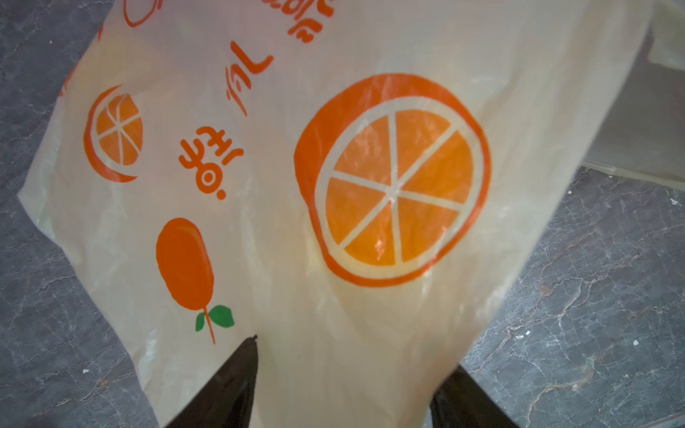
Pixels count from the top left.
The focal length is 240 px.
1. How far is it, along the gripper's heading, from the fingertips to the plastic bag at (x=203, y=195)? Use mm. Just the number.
34
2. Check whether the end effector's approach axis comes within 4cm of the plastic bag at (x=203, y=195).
No
